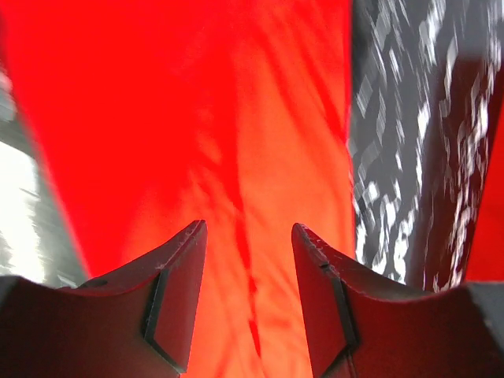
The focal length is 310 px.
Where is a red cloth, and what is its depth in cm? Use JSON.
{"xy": [174, 113], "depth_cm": 20.2}
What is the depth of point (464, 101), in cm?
36.7
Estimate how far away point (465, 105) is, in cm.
37.0
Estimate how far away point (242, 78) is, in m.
0.22
